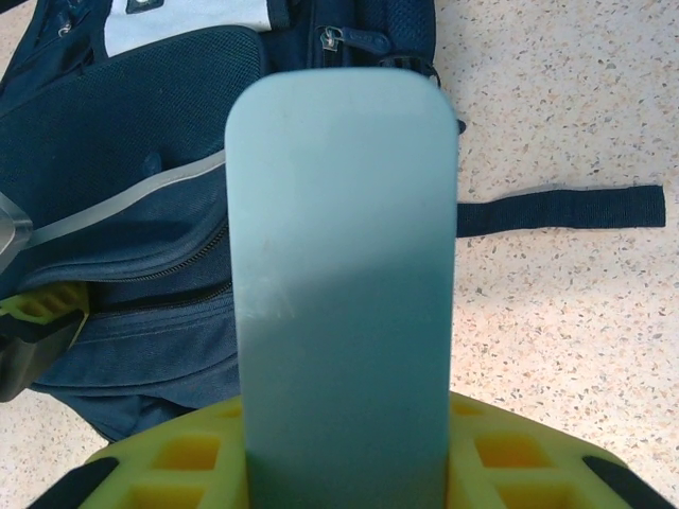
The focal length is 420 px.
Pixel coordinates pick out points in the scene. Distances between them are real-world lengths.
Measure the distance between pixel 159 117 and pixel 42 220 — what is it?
3.86 inches

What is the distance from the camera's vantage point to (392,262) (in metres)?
0.061

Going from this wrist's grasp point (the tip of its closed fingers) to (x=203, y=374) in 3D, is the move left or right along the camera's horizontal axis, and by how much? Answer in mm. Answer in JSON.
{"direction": "left", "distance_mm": 75}

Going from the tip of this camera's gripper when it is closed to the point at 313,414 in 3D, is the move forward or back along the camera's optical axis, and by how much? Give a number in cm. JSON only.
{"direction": "back", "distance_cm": 2.8}

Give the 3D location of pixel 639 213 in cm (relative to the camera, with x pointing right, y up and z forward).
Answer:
(17.6, 2.7, 24.2)

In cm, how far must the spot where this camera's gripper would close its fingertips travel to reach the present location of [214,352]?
14.2

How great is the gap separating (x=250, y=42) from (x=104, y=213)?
0.120 meters

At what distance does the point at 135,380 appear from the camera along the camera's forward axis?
231 millimetres

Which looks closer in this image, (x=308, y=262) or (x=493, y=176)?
(x=308, y=262)

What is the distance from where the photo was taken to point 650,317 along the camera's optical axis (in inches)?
9.17

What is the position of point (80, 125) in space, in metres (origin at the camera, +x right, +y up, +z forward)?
(-0.154, 0.079, 0.242)

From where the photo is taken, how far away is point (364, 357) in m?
0.063

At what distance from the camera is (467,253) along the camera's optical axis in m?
0.275

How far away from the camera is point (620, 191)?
247 millimetres

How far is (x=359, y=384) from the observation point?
0.064m

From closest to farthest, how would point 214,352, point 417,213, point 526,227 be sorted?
point 417,213
point 214,352
point 526,227

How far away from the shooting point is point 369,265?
6.1 cm

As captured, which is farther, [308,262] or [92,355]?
[92,355]

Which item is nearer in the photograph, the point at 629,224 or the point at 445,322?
the point at 445,322

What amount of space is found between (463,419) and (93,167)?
244mm

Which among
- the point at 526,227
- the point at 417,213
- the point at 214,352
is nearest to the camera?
the point at 417,213

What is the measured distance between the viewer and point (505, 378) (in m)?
0.256

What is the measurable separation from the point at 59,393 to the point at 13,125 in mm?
172

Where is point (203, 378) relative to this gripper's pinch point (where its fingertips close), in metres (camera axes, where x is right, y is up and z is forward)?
(-0.076, -0.030, 0.131)

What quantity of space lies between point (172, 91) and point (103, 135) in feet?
0.165

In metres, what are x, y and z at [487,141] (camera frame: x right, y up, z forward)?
(0.099, 0.080, 0.281)

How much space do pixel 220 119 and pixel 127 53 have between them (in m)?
0.078
